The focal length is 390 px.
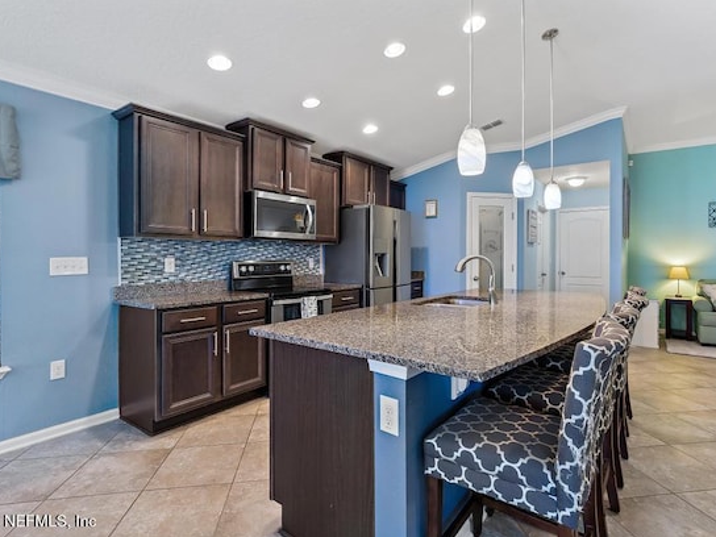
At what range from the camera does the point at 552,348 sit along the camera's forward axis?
130cm

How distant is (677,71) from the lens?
11.3 feet

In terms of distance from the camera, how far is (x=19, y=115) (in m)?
2.42

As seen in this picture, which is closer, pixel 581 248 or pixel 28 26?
pixel 28 26

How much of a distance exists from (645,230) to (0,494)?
7177 millimetres

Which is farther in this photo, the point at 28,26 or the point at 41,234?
the point at 41,234

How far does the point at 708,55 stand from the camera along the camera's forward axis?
10.5 ft

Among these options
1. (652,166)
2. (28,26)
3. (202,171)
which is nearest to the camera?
(28,26)

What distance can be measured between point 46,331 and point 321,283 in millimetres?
2436

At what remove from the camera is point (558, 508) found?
1.04m

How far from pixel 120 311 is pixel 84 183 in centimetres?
91

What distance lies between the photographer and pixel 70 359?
8.69 ft

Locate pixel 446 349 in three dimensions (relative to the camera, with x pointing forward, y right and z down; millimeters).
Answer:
(1224, 282, 255)

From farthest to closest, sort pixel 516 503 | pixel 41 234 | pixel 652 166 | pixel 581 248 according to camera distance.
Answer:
pixel 581 248, pixel 652 166, pixel 41 234, pixel 516 503

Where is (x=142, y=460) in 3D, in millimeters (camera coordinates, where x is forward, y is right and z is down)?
(2280, -1227, 1095)

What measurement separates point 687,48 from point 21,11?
4553mm

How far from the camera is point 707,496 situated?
1873mm

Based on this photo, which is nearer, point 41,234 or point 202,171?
point 41,234

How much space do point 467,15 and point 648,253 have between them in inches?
190

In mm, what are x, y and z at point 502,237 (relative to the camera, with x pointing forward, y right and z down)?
(5095, 1912, -410)

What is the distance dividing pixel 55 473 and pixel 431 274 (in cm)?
415

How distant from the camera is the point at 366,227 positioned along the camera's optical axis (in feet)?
13.5

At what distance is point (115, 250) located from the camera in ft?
9.31
